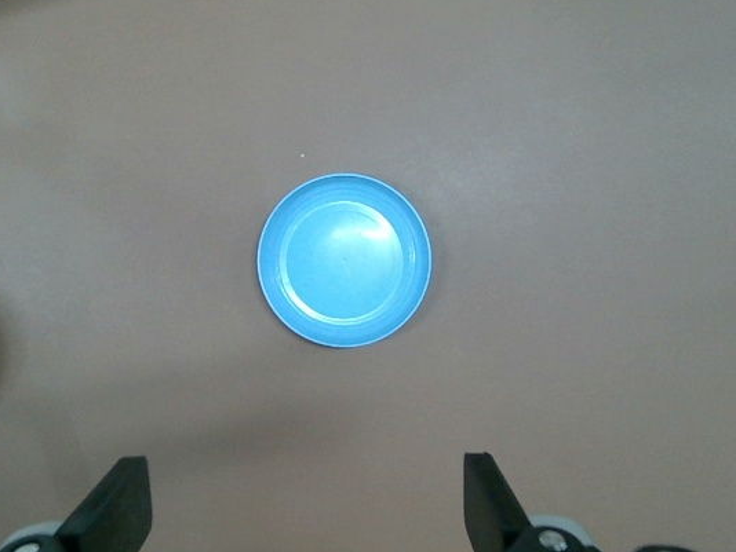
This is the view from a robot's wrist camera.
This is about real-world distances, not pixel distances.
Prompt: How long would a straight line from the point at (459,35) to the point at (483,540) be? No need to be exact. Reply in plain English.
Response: Straight-line distance, the point at (459,35) to the point at (483,540): 0.60 m.

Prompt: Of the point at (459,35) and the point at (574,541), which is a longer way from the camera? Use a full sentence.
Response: Between the point at (574,541) and the point at (459,35), the one that lies farther from the camera is the point at (459,35).

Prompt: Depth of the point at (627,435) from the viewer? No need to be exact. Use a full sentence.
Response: Relative to the camera, the point at (627,435) sits at a depth of 0.64 m.

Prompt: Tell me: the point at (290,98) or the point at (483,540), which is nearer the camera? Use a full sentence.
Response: Between the point at (290,98) and the point at (483,540), the one that comes first in depth is the point at (483,540).

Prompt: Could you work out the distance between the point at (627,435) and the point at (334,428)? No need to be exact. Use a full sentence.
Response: Taking depth into account, the point at (627,435) and the point at (334,428) are 0.34 m apart.

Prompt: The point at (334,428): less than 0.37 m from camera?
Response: no

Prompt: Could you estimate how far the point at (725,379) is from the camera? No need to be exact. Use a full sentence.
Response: The point at (725,379) has a depth from the camera of 0.64 m.

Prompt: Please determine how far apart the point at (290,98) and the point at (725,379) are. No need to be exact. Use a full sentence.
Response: Measured in 3D, the distance from the point at (290,98) to the point at (725,379) is 0.60 m.

